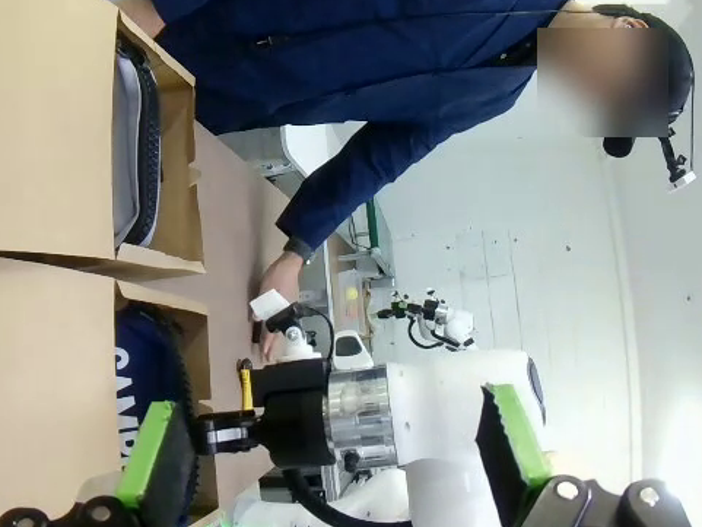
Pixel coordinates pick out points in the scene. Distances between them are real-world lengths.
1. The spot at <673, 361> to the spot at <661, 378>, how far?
0.19m
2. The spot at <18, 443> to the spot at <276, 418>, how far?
0.20m
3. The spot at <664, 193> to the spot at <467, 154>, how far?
1.47m
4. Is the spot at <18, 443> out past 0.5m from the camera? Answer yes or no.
no
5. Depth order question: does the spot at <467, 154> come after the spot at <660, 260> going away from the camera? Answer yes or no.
yes
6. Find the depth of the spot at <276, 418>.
0.41m
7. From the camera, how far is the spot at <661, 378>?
2.96m
